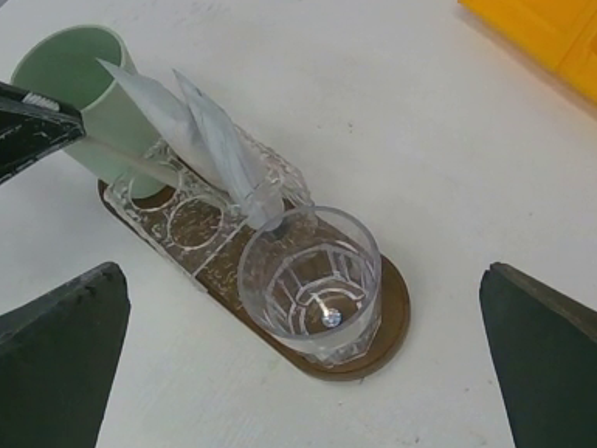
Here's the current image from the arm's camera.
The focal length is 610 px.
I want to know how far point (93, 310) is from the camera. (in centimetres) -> About 12.6 centimetres.
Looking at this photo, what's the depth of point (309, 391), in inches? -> About 16.9 inches.
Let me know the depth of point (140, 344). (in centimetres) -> About 47.6 centimetres.
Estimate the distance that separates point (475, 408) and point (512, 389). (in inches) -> About 11.6 inches.
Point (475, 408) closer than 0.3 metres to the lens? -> No.
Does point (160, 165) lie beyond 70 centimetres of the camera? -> No.
